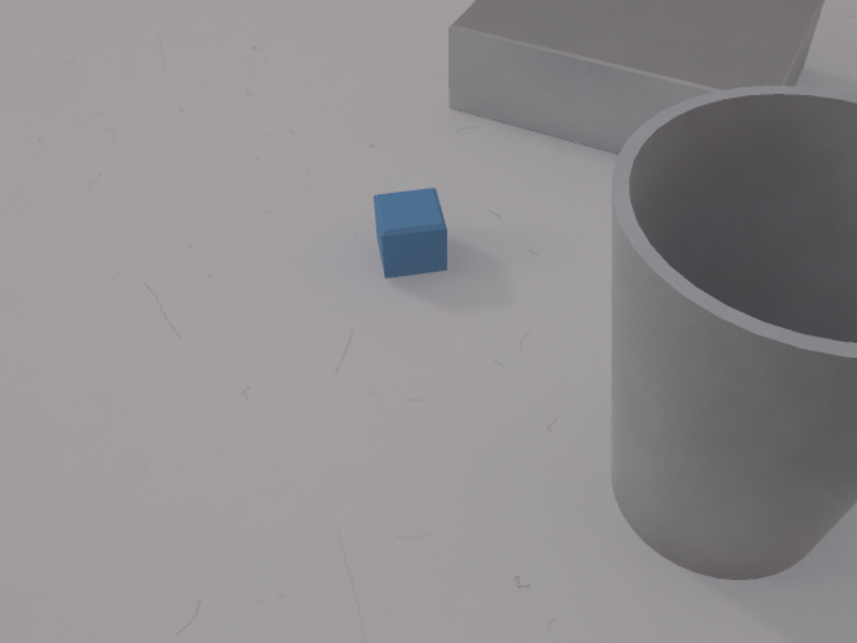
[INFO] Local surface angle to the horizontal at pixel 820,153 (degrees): 83°
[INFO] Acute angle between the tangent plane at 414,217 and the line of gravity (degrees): 90°
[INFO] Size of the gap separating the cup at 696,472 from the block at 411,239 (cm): 7.1 centimetres
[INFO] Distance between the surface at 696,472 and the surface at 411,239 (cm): 11.7 centimetres
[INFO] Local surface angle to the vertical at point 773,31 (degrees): 90°
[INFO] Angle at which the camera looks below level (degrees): 47°
